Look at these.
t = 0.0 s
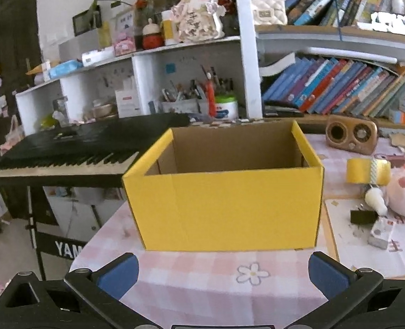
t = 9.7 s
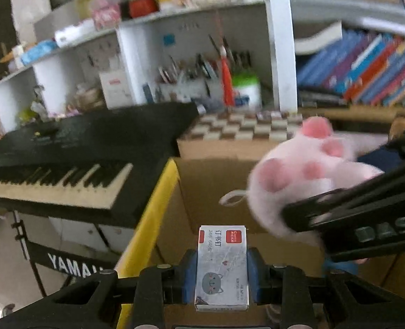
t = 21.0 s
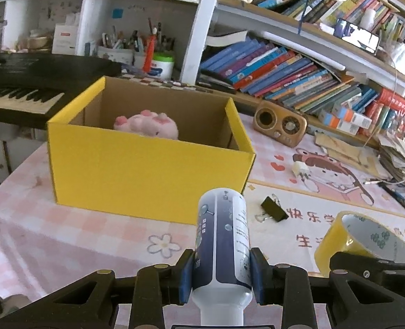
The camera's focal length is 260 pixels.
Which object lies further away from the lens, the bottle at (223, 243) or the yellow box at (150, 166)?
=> the yellow box
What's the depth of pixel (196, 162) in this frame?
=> around 28.2cm
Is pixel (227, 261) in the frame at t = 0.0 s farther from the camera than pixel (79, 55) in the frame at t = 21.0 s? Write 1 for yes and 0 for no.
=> 0
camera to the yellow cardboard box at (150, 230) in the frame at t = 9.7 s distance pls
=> around 21.0cm
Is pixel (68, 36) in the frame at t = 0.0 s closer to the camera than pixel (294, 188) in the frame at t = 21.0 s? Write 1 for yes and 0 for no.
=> 0
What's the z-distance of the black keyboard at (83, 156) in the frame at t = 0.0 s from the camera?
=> around 76.4cm
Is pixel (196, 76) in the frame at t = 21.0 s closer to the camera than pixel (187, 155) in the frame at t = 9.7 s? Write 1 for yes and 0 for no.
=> 0
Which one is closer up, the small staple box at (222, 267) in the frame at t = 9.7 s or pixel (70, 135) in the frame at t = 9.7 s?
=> the small staple box at (222, 267) in the frame at t = 9.7 s
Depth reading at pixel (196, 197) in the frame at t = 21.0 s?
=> around 30.9cm
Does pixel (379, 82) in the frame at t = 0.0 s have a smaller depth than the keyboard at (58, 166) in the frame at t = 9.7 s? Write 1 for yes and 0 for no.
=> 0
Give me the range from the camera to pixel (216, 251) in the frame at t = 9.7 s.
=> around 12.8cm
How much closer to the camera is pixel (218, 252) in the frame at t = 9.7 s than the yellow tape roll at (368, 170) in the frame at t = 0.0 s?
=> 23.5cm
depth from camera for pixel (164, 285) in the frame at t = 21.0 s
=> around 9.1cm
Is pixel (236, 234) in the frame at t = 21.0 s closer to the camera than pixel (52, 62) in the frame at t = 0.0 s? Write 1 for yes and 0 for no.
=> 1
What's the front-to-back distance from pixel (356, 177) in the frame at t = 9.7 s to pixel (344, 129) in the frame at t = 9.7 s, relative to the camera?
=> around 42.2cm
